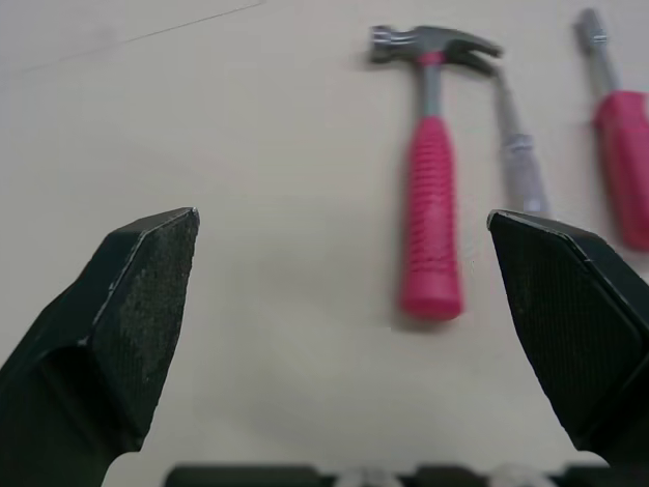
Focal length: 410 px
The camera is separated from pixel column 615, row 233 by 17.4 cm.
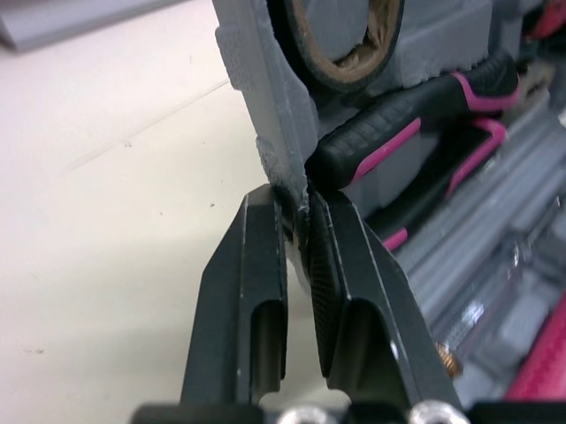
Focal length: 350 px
The camera is separated from pixel column 449, row 187 by 11.8 cm.
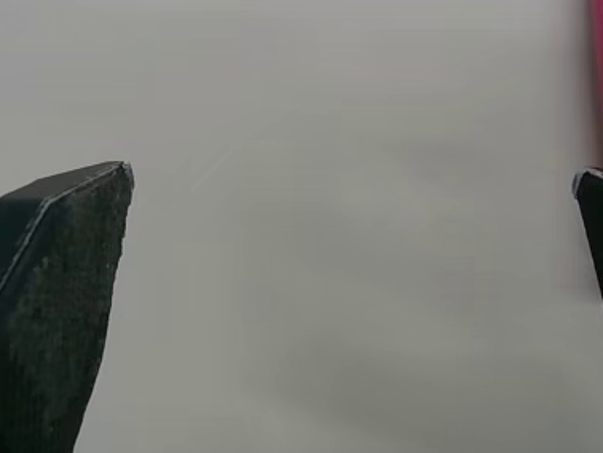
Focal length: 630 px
The camera is separated from pixel column 69, row 217 by 7.5 cm.
